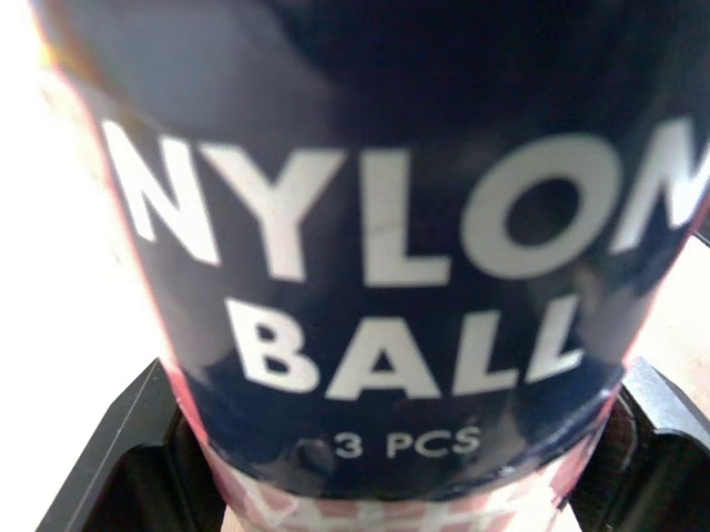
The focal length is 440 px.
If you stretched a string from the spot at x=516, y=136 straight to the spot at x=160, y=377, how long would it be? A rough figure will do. 0.06 metres
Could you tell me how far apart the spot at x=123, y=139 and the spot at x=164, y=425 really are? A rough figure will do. 0.04 metres
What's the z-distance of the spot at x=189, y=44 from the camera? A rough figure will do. 0.03 metres
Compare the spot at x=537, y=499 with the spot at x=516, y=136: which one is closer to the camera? The spot at x=516, y=136
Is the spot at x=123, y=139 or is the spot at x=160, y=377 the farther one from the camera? The spot at x=160, y=377
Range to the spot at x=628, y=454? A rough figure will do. 0.06 metres
